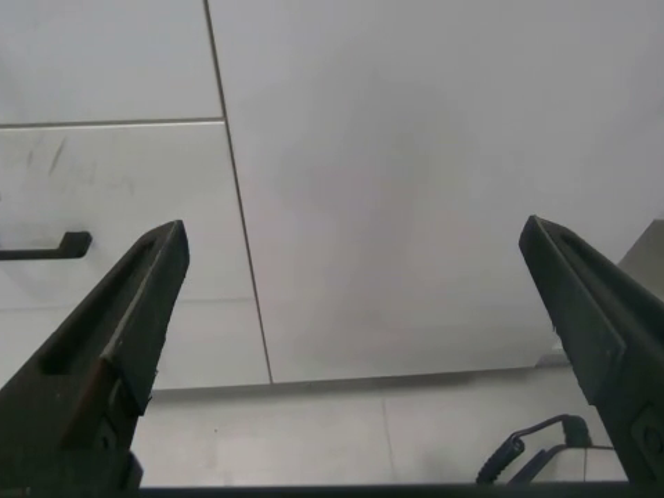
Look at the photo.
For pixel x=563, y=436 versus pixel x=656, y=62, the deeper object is pixel x=563, y=436.
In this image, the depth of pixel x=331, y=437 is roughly seventy centimetres.
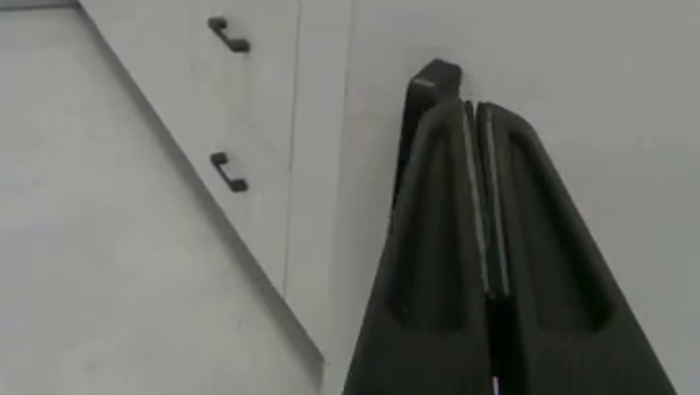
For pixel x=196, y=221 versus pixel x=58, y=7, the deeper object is pixel x=58, y=7.
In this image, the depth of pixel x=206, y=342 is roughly one hundred ten centimetres.
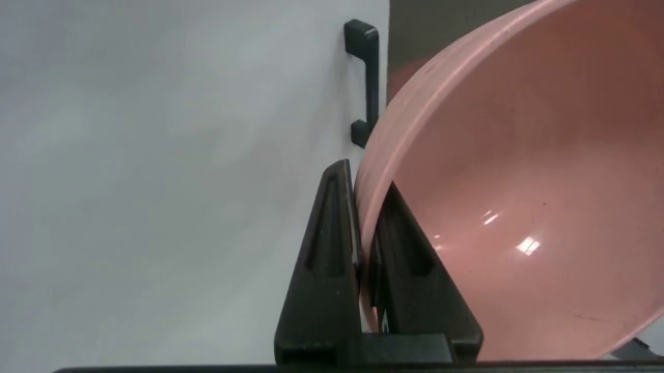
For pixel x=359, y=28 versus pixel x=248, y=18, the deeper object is pixel x=359, y=28.
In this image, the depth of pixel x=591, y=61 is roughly twelve centimetres.
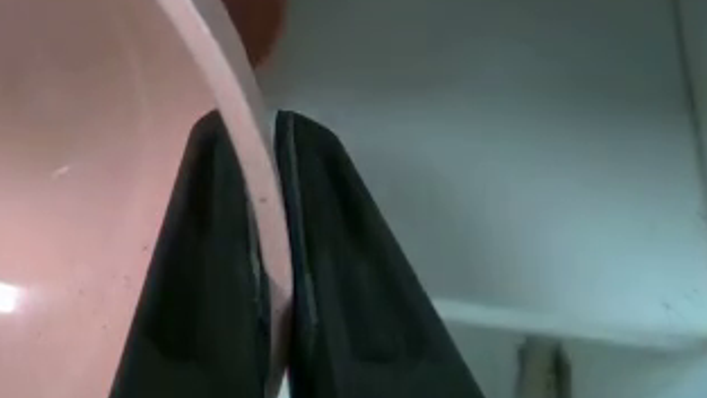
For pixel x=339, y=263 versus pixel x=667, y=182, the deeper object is pixel x=667, y=182.
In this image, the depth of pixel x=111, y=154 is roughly fourteen centimetres.
